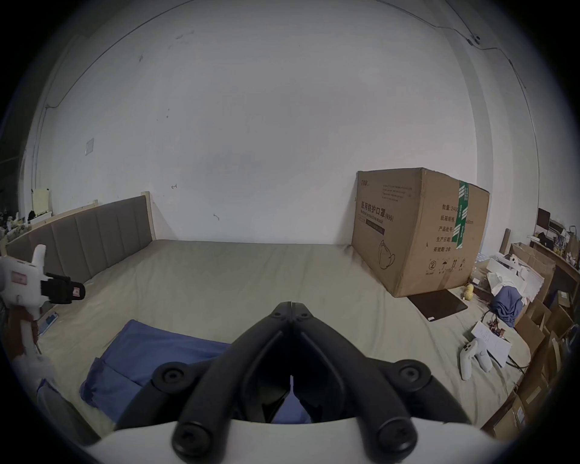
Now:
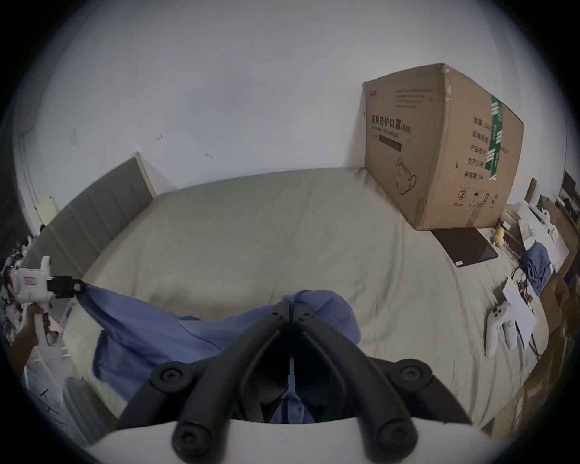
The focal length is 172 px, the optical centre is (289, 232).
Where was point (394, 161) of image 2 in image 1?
[378, 242]
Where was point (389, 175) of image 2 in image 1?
[373, 253]
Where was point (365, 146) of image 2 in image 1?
[352, 226]
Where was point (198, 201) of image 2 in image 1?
[203, 258]
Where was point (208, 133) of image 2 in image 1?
[220, 196]
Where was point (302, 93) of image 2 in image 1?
[307, 177]
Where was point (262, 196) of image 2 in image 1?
[264, 265]
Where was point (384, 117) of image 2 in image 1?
[371, 205]
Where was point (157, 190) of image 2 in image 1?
[158, 234]
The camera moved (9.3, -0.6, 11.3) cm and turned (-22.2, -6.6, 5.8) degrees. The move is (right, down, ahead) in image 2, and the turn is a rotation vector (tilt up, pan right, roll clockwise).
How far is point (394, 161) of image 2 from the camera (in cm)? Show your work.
Match in image 1: (378, 242)
Lens distortion: too large to triangulate
Depth by eye ≈ 54.5 cm
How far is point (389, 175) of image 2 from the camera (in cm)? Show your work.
Match in image 1: (373, 253)
Lens distortion: too large to triangulate
Depth by eye ≈ 60.6 cm
